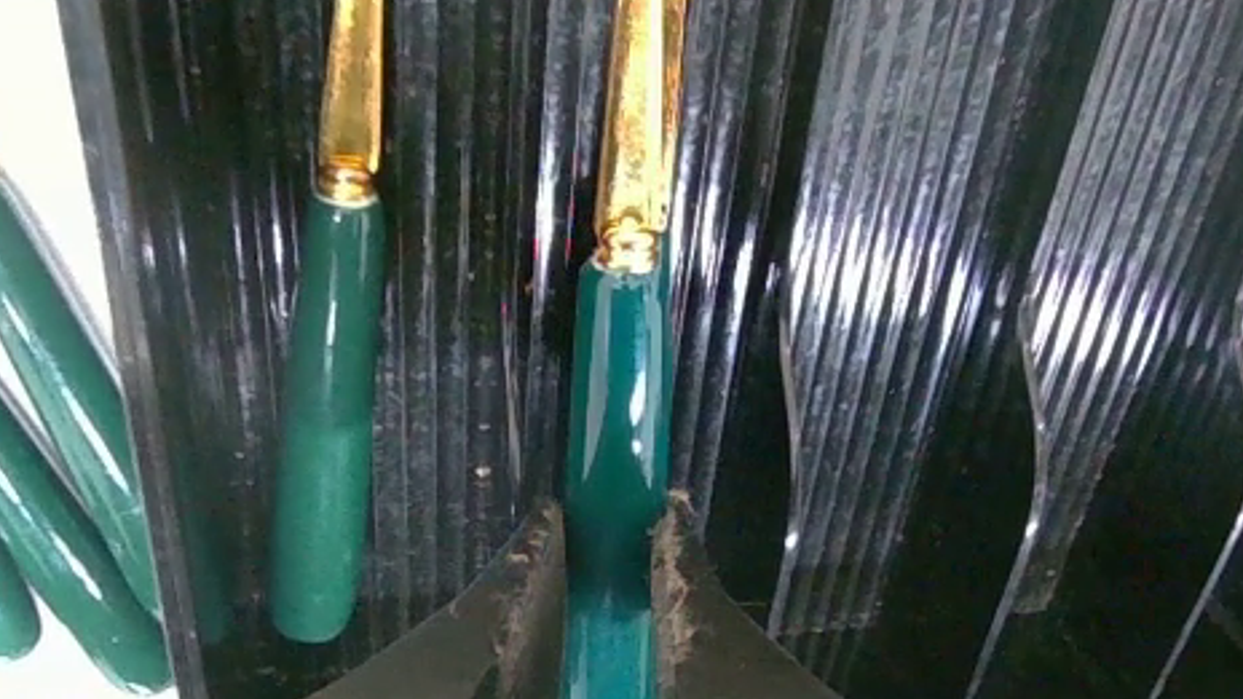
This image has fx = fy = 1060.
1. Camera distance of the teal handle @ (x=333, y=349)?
The depth is 14.8 centimeters.
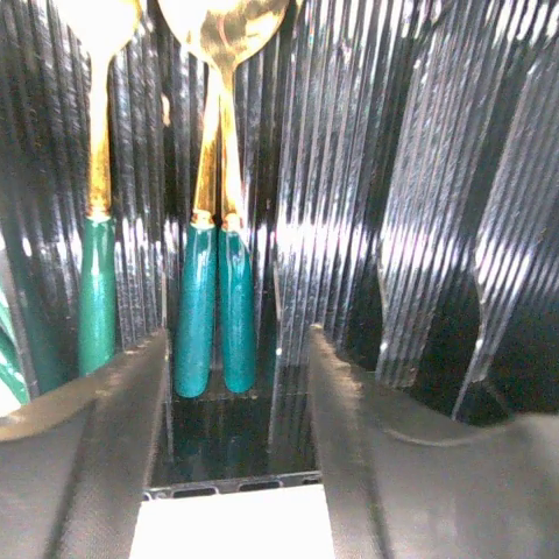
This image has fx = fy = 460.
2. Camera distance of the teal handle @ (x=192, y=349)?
The depth is 18.6 centimeters.
